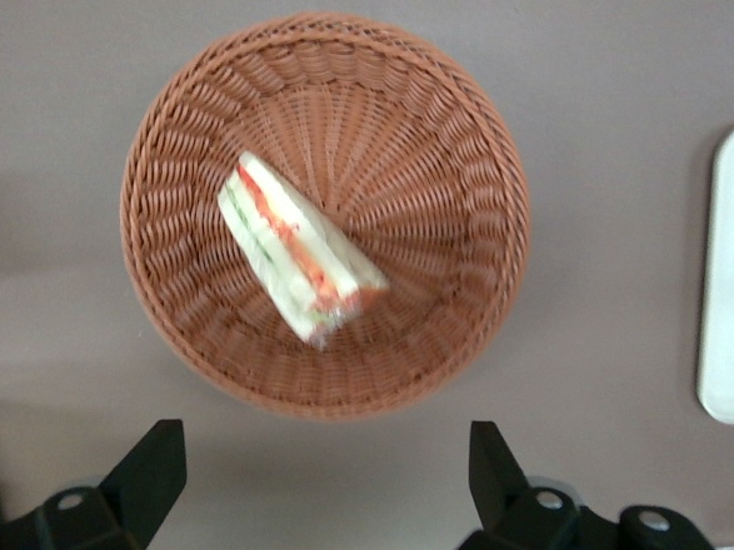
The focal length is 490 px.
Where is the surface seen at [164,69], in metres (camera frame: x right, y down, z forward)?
(-0.155, -0.158, 0.368)

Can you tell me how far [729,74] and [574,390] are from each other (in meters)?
0.284

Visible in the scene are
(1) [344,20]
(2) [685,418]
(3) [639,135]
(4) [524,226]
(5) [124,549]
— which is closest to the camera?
(5) [124,549]

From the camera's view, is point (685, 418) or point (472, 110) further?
point (685, 418)

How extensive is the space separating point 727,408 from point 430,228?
32.6cm

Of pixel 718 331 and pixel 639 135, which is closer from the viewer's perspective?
pixel 639 135

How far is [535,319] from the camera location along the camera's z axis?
16.66 inches

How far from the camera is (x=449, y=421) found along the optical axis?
0.450 meters

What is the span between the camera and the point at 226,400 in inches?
17.45

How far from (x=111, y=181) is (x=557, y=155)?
35.9cm

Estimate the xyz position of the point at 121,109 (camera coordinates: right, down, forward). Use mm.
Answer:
(-192, -130, 376)

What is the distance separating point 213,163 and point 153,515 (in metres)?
0.296

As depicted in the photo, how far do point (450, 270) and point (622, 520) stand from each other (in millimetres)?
303

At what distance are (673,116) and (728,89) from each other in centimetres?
4.4

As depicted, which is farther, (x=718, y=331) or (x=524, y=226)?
(x=718, y=331)

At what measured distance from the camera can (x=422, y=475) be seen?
0.465 m

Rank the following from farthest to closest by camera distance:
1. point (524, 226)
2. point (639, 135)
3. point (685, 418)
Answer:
point (685, 418) > point (639, 135) > point (524, 226)

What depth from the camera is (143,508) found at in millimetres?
120

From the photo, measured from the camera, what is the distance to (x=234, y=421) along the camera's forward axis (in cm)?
44.9

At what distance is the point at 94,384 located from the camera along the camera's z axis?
0.439 metres

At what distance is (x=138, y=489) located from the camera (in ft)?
0.385

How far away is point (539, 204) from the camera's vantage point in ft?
1.300

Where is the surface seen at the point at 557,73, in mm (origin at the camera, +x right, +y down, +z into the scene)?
(146, -155, 370)
